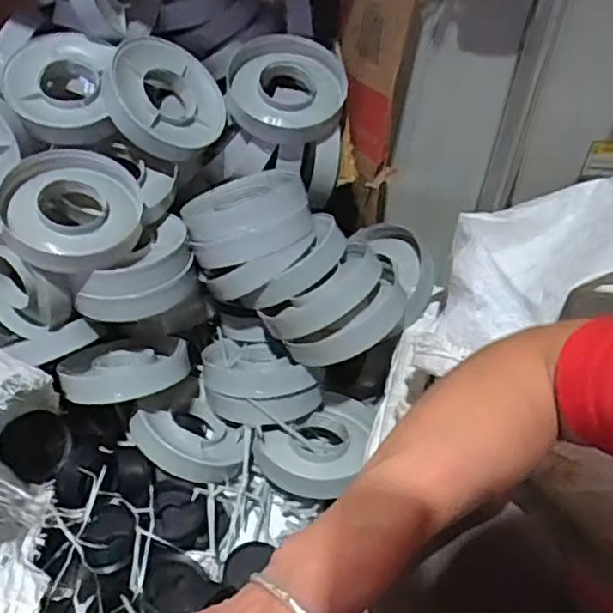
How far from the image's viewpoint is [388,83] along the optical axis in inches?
33.46

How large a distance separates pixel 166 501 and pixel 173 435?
0.250ft

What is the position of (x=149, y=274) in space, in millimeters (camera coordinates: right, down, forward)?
(-183, -38, 748)

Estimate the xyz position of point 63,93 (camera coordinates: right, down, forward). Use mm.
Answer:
(-338, -296, 892)

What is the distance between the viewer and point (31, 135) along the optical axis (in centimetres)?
80.0

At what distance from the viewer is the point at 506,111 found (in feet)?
3.186

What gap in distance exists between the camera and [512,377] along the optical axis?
0.362 metres

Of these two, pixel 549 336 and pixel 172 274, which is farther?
pixel 172 274

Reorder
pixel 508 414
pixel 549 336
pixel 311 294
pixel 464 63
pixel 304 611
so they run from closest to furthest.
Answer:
pixel 304 611, pixel 508 414, pixel 549 336, pixel 311 294, pixel 464 63

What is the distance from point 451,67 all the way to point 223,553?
66.7cm

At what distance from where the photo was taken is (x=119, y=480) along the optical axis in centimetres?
73.6

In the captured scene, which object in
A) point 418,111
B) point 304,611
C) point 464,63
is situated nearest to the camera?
point 304,611

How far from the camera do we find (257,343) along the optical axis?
85.9 cm

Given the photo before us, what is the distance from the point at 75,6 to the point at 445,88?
498 millimetres

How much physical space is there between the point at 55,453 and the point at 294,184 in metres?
0.437

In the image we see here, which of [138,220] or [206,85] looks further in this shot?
[206,85]

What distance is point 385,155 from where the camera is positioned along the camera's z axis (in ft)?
2.944

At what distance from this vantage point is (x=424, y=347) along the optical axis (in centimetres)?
62.1

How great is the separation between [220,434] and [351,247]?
294mm

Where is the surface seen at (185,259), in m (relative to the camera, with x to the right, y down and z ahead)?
(-0.153, -0.059, 0.809)

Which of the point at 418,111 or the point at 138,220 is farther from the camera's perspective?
the point at 418,111

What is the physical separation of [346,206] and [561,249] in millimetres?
313

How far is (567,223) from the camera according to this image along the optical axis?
749 mm
